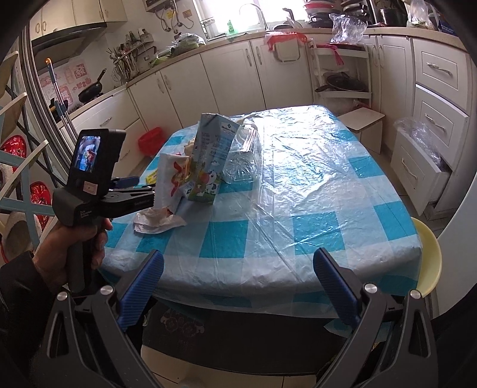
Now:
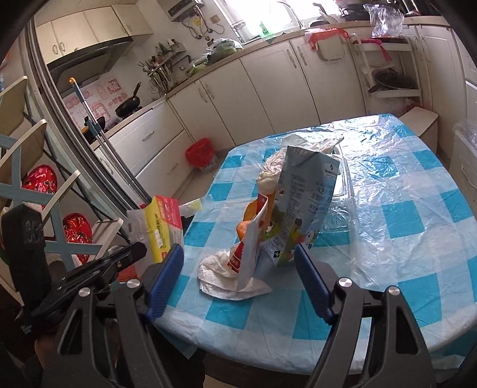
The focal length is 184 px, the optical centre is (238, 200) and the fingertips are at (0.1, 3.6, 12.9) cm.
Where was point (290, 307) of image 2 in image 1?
[199, 234]
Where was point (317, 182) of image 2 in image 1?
[216, 135]
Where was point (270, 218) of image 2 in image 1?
[189, 170]
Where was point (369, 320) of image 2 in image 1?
[264, 242]
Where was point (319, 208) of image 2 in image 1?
[217, 153]
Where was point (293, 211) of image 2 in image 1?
[202, 158]
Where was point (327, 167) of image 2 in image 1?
[225, 125]
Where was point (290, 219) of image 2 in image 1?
[199, 165]
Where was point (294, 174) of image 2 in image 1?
[203, 132]
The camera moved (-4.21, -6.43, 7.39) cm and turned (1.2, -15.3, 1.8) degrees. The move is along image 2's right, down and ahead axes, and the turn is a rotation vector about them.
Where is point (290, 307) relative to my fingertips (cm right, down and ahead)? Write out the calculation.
In image 1: (199, 234)
Lens distortion: too large to triangulate
Estimated depth ≈ 16.8 cm
Right of the camera ≈ 5.6 cm
Down from the camera ≈ 11.6 cm
Offset = (right, down, depth) - fingertips = (5.6, 11.6, 16.8) - (0.1, 3.6, 12.9) = (5.5, 8.0, 3.9) cm
If I closed now, would that point be between the fingertips? no
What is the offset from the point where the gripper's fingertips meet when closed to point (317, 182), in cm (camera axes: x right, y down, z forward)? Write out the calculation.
In image 1: (216, 135)
Lens distortion: too large to triangulate
Estimated depth ≈ 15.8 cm
Right of the camera ≈ 7.3 cm
Down from the camera ≈ -1.6 cm
Offset = (right, down, depth) - fingertips = (7.3, -1.6, 15.8) - (0.1, 3.6, 12.9) = (7.2, -5.2, 2.9) cm
If I closed now, would that point be between the fingertips? no
